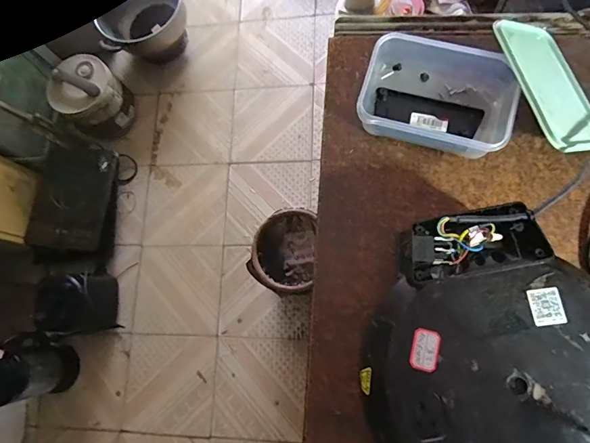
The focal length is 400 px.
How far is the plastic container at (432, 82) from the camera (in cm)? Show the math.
Opposite edges: (364, 77), (516, 113)
Real size ~ 19.9 cm
Size in pixels = sqrt((516 - 364)**2 + (113 - 77)**2) = 156 px
Distance from the camera = focal length * real size / size in pixels = 400 * 19.9 / 156 = 51.0 cm
